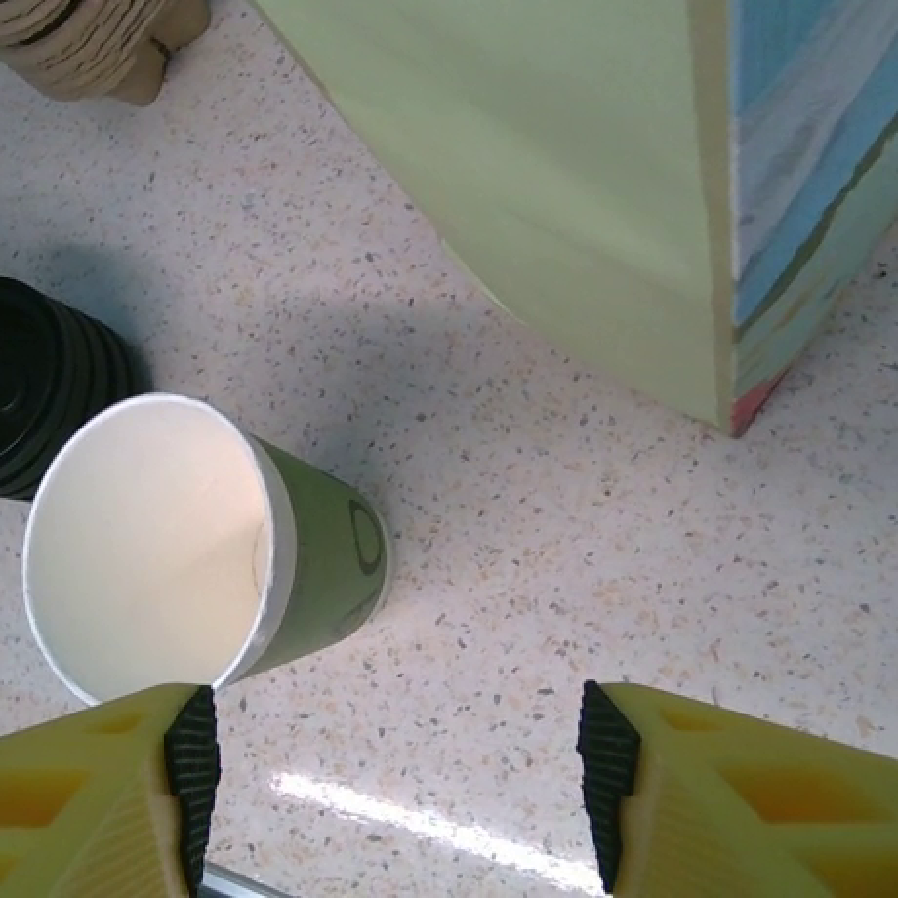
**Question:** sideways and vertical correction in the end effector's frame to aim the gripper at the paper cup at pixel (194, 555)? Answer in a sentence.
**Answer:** The in-plane displacement from the gripper axis to the paper cup at pixel (194, 555) amounts to 74 millimetres to the left and 94 millimetres down.

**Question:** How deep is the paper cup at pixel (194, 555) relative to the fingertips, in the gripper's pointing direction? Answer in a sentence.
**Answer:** The paper cup at pixel (194, 555) lies ahead of the gripper tips, along the gripper axis, by 168 millimetres.

